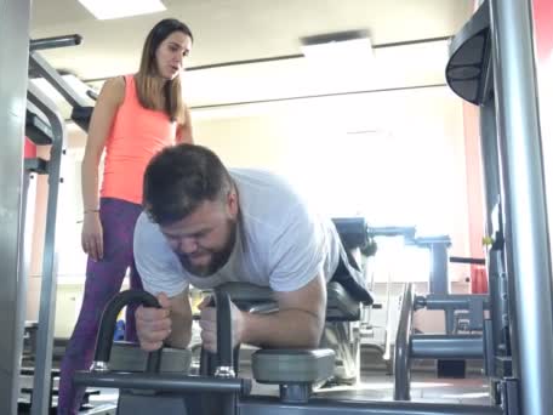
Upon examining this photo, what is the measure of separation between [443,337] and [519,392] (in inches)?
31.7

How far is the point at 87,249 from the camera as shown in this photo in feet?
4.81

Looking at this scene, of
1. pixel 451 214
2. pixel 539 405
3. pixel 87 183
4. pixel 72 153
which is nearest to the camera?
pixel 539 405

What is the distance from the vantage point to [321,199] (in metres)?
5.35

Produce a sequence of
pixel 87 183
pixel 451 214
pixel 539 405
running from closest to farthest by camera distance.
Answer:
pixel 539 405 < pixel 87 183 < pixel 451 214

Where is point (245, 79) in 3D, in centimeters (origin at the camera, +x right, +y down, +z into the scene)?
(-25, -105, 506)

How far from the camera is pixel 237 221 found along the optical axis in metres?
1.02

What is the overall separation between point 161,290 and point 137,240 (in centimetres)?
11

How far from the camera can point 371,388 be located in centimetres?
316

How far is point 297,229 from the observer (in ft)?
3.44

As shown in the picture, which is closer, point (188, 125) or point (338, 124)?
point (188, 125)

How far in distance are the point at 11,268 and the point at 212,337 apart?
0.28 meters

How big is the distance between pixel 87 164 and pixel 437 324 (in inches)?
151

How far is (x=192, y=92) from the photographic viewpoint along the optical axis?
17.5 feet

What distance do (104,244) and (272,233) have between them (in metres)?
0.61

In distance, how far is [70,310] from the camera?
5.65 metres

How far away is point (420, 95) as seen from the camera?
5.38 m

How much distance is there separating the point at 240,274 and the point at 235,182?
0.54 ft

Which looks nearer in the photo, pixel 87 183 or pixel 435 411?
pixel 435 411

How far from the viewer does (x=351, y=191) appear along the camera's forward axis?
210 inches

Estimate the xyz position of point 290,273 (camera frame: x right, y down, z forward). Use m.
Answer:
(0.02, 0.11, 1.01)

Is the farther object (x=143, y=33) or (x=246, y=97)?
(x=246, y=97)

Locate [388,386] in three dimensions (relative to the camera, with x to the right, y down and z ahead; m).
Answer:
(0.60, 0.95, 3.31)
